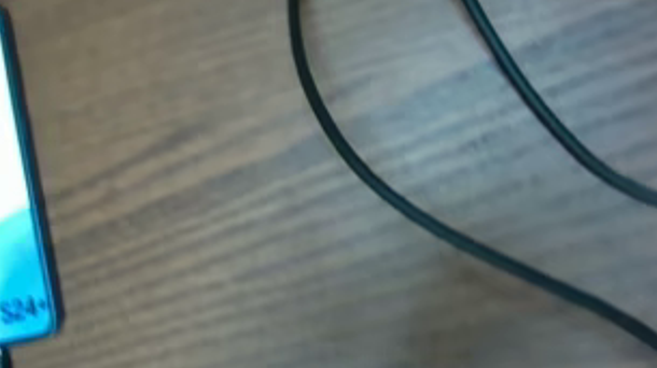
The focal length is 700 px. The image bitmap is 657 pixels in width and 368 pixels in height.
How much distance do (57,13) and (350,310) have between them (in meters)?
0.185

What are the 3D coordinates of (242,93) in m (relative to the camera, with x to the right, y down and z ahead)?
(-0.036, -0.037, 0.287)

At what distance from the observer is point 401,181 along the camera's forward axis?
275 millimetres

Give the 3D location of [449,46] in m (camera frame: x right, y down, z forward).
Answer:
(0.043, -0.052, 0.275)

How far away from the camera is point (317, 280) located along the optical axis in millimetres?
277

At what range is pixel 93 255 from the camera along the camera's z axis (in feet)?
0.965

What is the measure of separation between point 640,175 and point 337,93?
0.108 meters

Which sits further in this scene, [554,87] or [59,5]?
[59,5]

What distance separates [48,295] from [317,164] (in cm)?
12.9

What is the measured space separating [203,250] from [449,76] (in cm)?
11.8

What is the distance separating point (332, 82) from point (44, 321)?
15.8 cm

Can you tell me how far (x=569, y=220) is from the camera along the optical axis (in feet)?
0.868

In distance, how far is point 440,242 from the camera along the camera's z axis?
0.271 m

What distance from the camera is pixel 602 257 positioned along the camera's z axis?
26.2cm

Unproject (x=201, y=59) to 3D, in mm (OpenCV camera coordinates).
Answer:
(-54, -53, 291)

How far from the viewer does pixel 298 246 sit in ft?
0.917

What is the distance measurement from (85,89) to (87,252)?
0.073 m

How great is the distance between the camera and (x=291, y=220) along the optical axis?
0.921ft

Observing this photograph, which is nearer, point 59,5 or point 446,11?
point 446,11

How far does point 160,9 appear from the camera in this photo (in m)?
0.296

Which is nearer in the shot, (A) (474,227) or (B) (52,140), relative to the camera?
(A) (474,227)
